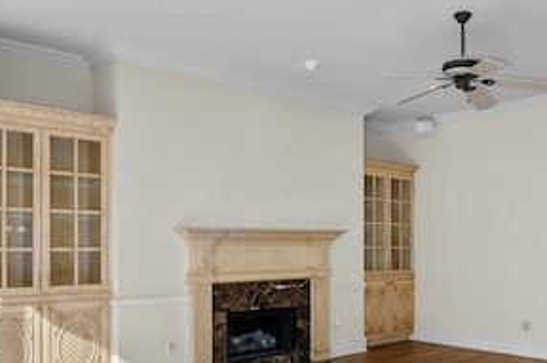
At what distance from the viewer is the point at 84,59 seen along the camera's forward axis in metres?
5.72

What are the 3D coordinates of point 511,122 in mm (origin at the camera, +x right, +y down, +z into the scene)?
(2854, -698, 6654)

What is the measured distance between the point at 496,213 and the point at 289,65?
3145 millimetres

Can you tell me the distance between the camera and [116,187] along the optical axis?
525 centimetres

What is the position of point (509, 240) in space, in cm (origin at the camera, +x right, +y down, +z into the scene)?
(286, 70, 657)

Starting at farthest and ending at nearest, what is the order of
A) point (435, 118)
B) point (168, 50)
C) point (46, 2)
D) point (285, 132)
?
point (435, 118) > point (285, 132) > point (168, 50) > point (46, 2)

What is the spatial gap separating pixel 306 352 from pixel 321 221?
1.50 m

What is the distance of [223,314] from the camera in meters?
5.53

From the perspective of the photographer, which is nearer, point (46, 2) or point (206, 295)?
point (46, 2)

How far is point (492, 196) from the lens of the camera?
268 inches

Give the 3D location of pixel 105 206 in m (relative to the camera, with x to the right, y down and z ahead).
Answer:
(-1.44, 0.25, 5.30)

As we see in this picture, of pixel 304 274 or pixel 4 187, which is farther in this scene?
pixel 304 274

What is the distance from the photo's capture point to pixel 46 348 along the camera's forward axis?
191 inches

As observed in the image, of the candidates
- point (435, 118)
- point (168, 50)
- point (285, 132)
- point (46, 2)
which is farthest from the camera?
point (435, 118)

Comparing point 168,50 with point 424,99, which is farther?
point 424,99

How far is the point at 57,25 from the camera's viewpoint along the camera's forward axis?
4.97m

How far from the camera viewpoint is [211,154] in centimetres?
579

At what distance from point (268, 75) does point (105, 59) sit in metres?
1.51

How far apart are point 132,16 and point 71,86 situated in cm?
135

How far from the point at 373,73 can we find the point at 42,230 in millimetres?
3337

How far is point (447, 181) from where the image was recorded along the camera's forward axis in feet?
24.3

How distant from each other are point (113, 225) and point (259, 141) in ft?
5.72

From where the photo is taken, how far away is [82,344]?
5003 millimetres
